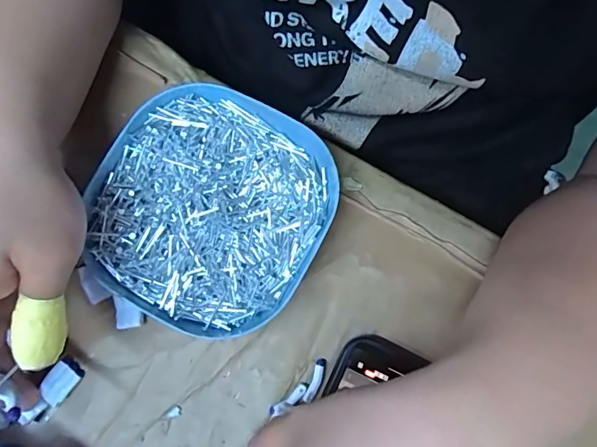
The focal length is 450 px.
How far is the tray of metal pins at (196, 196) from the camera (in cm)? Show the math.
Endpoints: (263, 103), (147, 316)
True size ≈ 15.5 cm
Apparent size = √((263 - 147)² + (316 - 103)²) = 243 px
Distance from the camera = focal length × true size / apparent size = 450 × 15.5 / 243 = 28.7 cm
